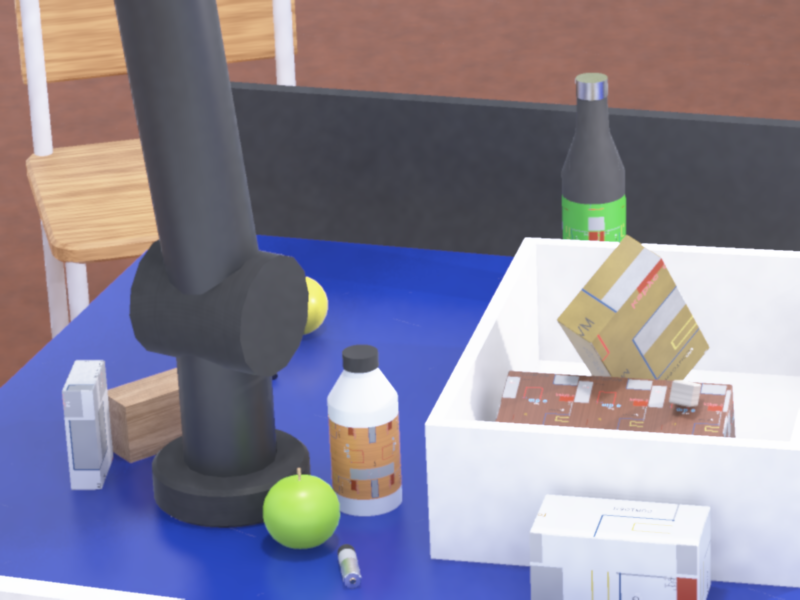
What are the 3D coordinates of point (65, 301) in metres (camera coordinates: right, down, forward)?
(-0.519, 0.002, 4.507)

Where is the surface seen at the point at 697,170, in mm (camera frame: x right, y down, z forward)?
(301, -131, 2940)

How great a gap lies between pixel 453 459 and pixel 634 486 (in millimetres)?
146

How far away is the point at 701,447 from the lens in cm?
225.4

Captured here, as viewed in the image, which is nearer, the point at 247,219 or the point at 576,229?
the point at 247,219

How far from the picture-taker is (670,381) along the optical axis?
2430 mm

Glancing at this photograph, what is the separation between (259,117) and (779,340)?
705mm

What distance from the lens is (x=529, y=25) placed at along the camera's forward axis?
6402mm

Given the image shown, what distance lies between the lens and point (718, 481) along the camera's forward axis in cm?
226.2

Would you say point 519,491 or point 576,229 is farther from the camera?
point 576,229

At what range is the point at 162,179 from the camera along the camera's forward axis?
2.31 m

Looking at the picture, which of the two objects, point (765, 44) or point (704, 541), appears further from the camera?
point (765, 44)

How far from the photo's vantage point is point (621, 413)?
240.8cm

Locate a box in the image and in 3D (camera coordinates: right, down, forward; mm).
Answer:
(633, 319), at (196, 16, 2431)

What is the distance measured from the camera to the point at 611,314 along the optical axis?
2.40 m

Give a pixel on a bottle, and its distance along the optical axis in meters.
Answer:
(364, 436), 2.395 meters

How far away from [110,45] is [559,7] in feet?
7.54

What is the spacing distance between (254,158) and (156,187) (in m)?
0.78

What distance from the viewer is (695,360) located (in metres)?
2.56
